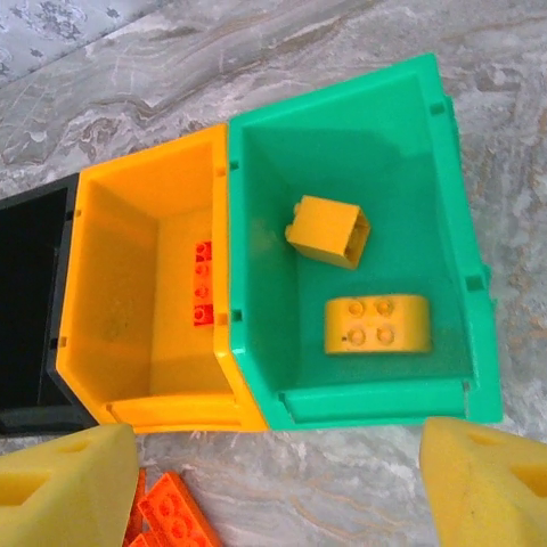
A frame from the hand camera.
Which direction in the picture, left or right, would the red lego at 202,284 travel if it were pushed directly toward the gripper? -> right
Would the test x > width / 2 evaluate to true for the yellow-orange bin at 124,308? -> no
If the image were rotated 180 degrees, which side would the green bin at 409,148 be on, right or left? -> left
